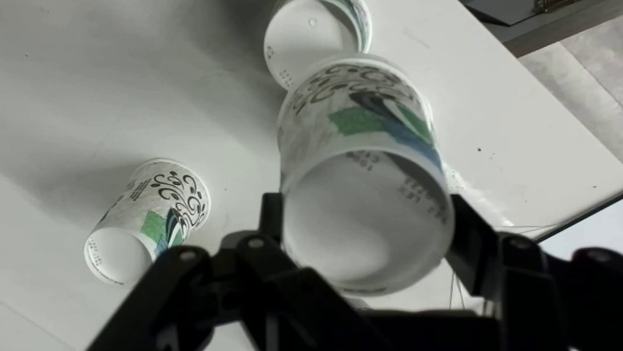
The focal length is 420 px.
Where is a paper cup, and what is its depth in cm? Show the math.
Location: (159, 210)
Opposite edges: (93, 273), (193, 172)
Size in pixels = sqrt((193 - 93)^2 + (273 - 172)^2) = 142 px
Physical size: about 12.9 cm
Depth = focal length * physical size / size in pixels = 420 * 12.9 / 142 = 38.2 cm
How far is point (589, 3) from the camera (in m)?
0.379
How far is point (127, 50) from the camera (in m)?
0.387
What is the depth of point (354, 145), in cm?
16.0
